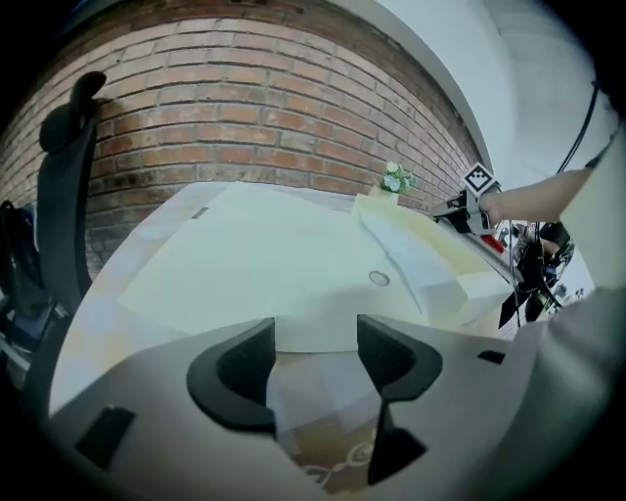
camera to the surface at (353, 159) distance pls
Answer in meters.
0.506m
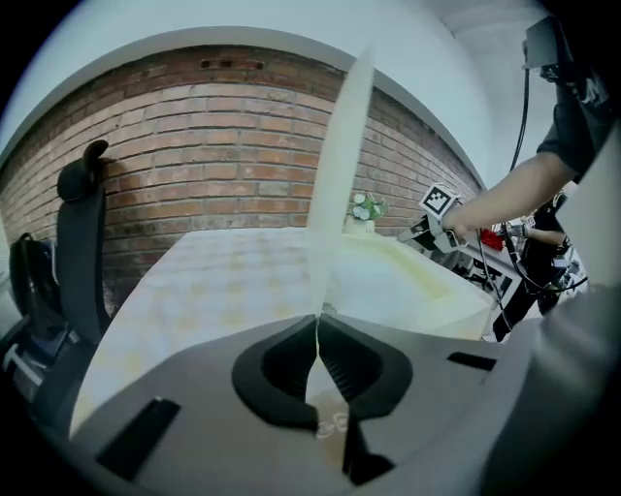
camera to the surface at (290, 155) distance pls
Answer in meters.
0.482m
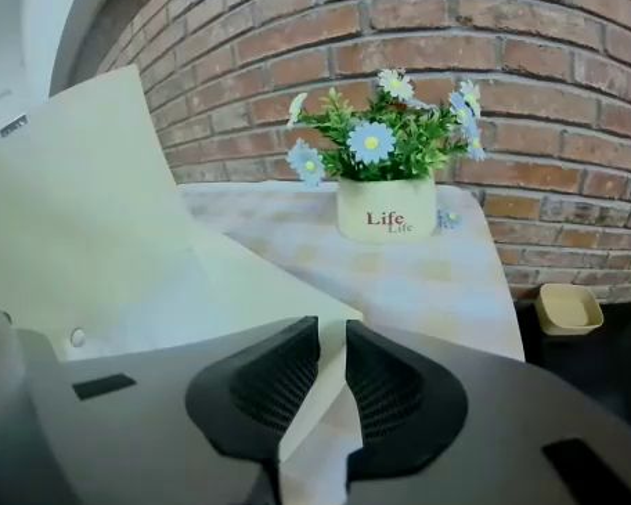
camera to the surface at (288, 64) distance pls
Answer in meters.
0.259m
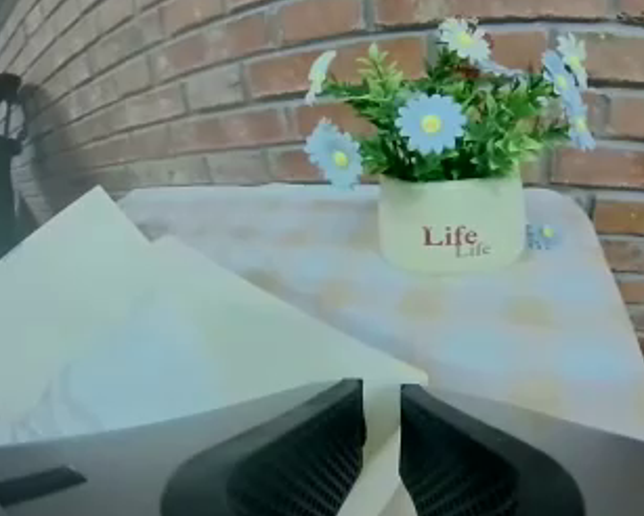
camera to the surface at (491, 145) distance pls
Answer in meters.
0.168m
